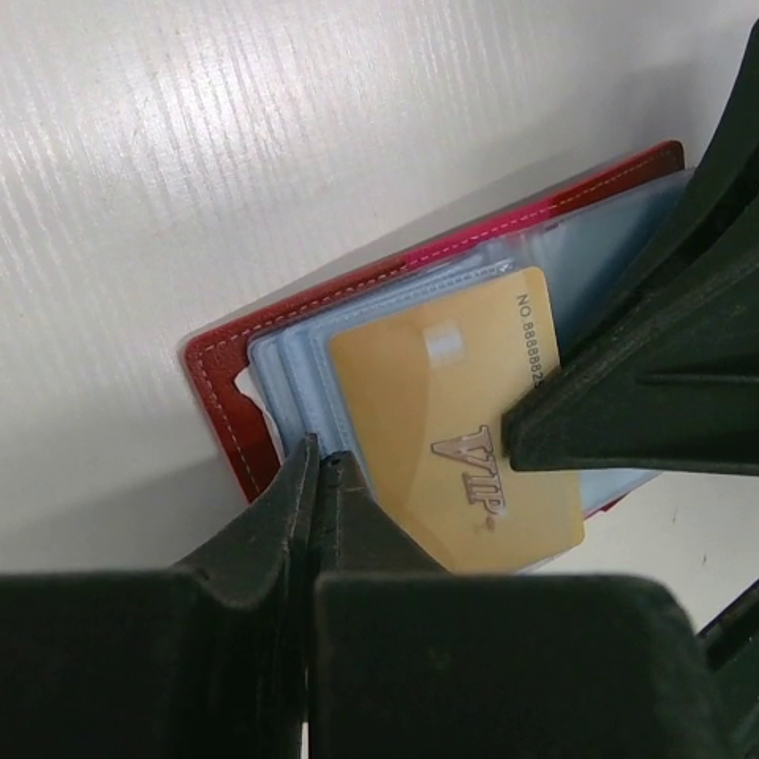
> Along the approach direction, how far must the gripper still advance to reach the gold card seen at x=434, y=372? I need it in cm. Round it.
2 centimetres from the fingertips.
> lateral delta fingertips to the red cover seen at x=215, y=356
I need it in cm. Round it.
My estimate is 3 centimetres left.
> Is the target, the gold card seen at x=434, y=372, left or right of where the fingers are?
Looks like right.
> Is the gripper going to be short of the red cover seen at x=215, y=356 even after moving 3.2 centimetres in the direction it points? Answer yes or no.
No
